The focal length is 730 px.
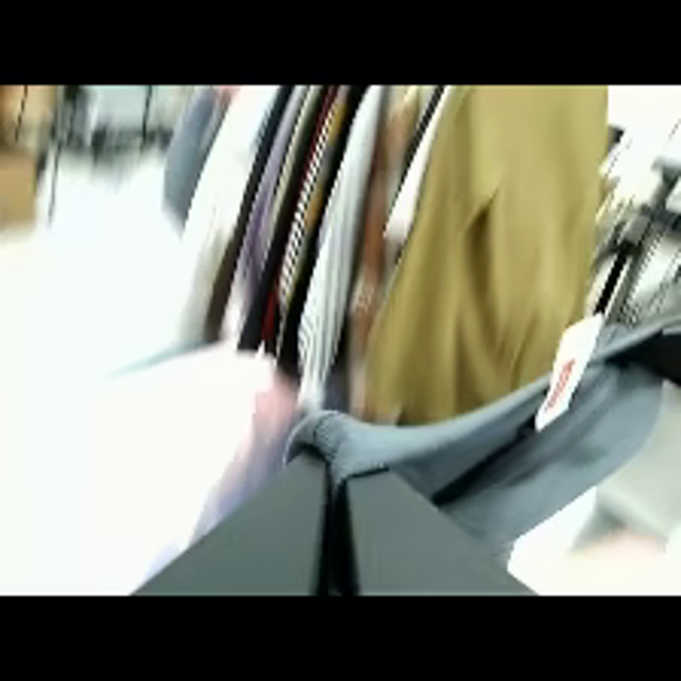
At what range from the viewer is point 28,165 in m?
1.691

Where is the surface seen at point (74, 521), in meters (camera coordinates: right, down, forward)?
(-0.312, 0.218, 0.937)

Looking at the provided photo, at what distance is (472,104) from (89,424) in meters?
0.771

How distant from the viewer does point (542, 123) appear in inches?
22.47

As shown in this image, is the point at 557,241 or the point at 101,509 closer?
the point at 557,241

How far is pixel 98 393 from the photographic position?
1.140m

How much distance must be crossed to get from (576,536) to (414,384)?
0.580 metres

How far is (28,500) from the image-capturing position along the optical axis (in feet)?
3.102

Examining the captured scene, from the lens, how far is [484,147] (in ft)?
1.752

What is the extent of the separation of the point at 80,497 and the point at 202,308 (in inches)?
18.92

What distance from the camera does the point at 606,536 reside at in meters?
1.057

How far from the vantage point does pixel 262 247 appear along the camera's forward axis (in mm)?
626

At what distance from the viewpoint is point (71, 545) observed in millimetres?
910

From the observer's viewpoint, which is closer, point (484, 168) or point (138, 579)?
point (484, 168)

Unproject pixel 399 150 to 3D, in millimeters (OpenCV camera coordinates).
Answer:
(60, -148, 535)

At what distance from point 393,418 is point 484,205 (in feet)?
0.633

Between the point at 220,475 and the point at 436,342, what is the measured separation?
0.554m

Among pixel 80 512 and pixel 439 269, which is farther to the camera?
pixel 80 512

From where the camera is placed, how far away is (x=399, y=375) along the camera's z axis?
59.8 cm

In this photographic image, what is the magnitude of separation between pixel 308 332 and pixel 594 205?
0.281m

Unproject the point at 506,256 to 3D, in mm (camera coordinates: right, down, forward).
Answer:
(152, -77, 587)
